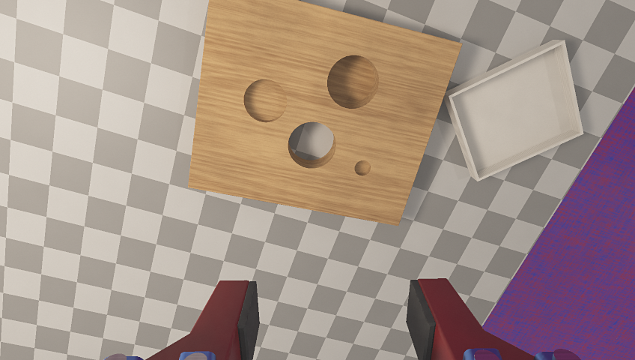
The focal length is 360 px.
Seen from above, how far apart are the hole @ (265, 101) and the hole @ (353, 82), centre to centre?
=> ~7.8 cm
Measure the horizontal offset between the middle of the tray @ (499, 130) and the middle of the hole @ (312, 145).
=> ~19.7 cm
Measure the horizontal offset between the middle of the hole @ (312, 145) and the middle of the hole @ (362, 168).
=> ~5.3 cm
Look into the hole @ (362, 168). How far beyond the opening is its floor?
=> ~0.7 cm
